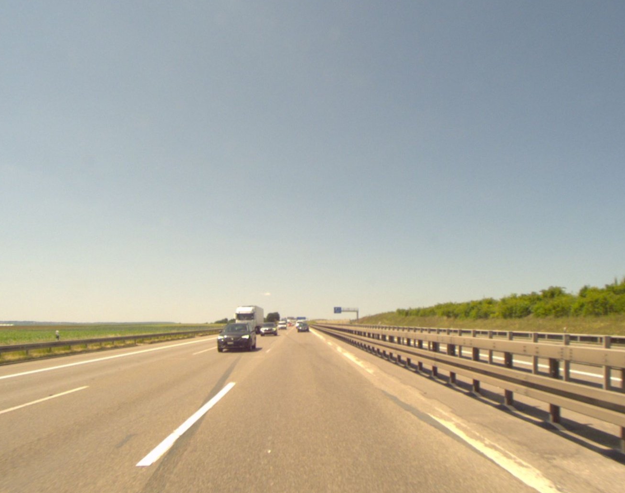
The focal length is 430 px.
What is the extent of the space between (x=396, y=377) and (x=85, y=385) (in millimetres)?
8861

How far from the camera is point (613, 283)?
4649cm

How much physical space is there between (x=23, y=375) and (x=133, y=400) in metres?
8.17

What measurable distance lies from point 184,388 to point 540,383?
29.8 ft

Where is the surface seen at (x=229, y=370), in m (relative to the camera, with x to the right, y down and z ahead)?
(-2.94, 4.35, 14.59)

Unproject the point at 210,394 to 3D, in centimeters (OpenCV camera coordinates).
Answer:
(-245, 350, 978)

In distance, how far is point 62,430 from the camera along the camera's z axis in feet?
21.3

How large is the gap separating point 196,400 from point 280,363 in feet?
24.8

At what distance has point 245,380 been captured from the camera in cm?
1192

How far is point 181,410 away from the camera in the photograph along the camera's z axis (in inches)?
312

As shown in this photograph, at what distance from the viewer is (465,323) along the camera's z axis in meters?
74.4

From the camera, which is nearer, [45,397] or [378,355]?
[45,397]

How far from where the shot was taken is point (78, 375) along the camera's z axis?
45.6ft

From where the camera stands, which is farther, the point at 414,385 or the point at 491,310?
the point at 491,310

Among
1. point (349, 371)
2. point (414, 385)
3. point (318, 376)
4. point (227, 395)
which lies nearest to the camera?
point (227, 395)

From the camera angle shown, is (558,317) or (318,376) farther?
(558,317)

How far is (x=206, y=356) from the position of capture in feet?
67.6

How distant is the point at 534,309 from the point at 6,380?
192ft

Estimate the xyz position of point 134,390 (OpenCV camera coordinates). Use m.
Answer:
(-4.58, 3.67, 10.50)

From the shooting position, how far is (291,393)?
9.70 metres

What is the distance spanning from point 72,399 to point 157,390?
76.1 inches

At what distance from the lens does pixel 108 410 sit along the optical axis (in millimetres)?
8004

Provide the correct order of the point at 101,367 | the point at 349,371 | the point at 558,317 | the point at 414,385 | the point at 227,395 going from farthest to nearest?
1. the point at 558,317
2. the point at 101,367
3. the point at 349,371
4. the point at 414,385
5. the point at 227,395
